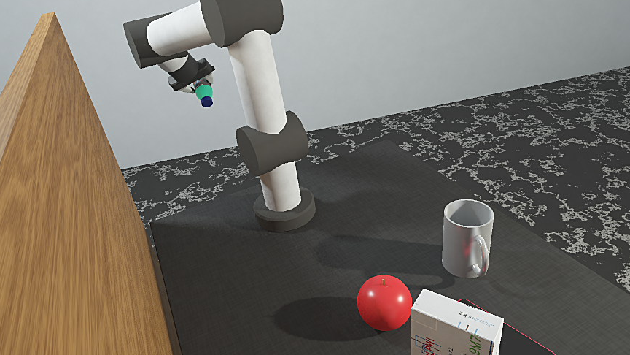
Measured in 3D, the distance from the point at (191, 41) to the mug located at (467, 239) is 62.6 cm.
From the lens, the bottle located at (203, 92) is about 115.2 cm away.
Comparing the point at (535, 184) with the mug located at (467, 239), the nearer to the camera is the mug located at (467, 239).
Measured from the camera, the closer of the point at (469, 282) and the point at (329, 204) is the point at (469, 282).
